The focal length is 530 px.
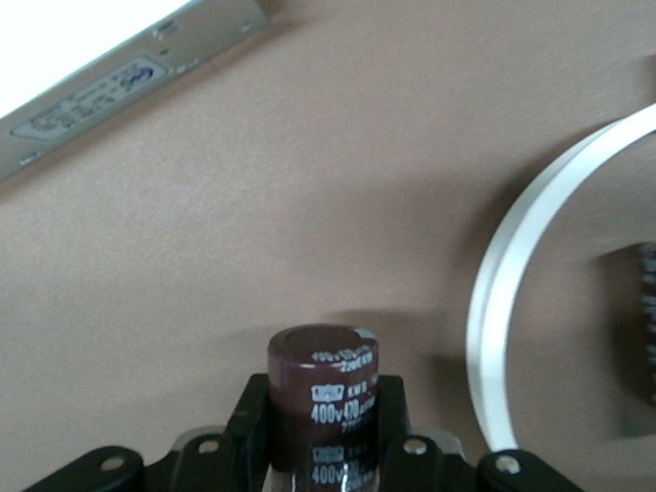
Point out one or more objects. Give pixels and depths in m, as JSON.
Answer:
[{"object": "dark brown cylindrical electrolytic capacitor", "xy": [323, 417], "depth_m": 0.134}]

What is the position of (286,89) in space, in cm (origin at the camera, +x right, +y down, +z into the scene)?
(-1.4, -5.3, 17.9)

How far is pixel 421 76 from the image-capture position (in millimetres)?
174

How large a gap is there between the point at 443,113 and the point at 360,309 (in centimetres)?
7.2

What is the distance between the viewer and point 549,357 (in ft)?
0.583

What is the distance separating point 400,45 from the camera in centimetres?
17.4

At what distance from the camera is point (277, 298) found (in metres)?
0.185

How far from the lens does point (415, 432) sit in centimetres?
13.3

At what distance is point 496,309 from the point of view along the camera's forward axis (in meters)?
0.153

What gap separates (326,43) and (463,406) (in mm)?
132

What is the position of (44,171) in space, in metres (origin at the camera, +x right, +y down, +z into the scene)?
(-0.099, -0.026, 0.190)

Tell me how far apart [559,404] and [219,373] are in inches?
4.63

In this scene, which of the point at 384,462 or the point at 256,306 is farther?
the point at 256,306

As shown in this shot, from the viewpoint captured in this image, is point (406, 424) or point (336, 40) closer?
point (406, 424)

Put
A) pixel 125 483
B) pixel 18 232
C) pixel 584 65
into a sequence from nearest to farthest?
1. pixel 125 483
2. pixel 584 65
3. pixel 18 232

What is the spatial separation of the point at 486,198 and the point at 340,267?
55 mm

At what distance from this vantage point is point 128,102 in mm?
182

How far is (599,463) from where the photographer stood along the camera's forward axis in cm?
18.0
